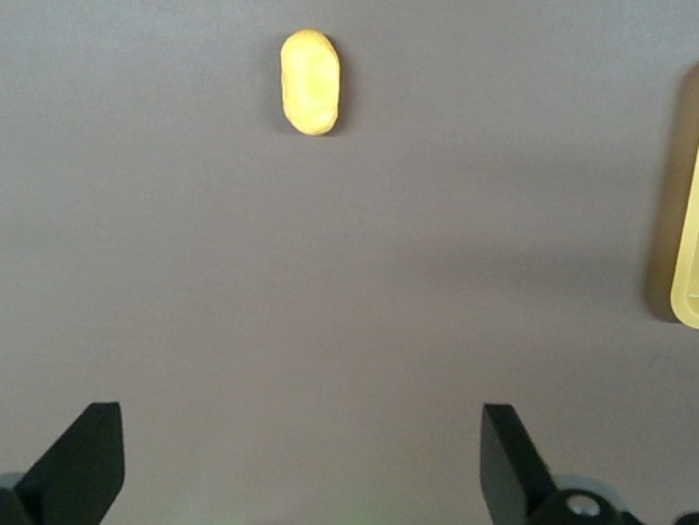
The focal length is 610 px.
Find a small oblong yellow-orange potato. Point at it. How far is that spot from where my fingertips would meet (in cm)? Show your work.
Where the fingertips would meet: pixel (302, 444), depth: about 16.4 cm
Small oblong yellow-orange potato: pixel (310, 62), depth: about 53.3 cm
Ahead = object depth - fingertip depth = 53.3 - 16.4 = 36.9 cm
Right of the fingertips: about -1.6 cm
Down from the fingertips: about -19.5 cm
Straight-line distance = sqrt(ahead^2 + right^2 + down^2) = sqrt(36.9^2 + (-1.6)^2 + (-19.5)^2) = 41.8 cm
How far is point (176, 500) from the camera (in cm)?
70.0
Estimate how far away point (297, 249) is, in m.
0.63
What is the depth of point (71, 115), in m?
0.61
